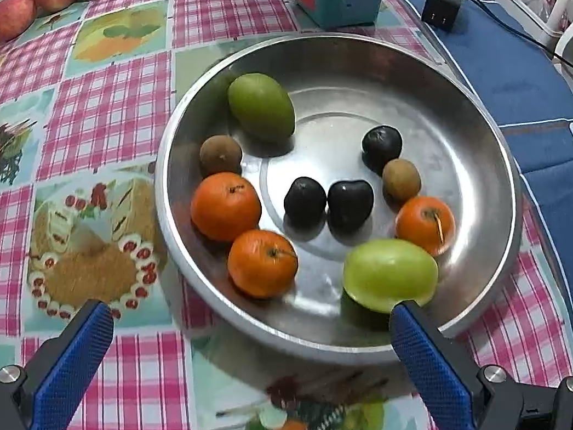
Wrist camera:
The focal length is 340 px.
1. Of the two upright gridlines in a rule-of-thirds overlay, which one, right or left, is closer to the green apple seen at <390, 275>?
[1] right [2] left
1
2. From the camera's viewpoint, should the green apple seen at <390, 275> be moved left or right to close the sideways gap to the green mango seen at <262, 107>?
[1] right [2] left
2
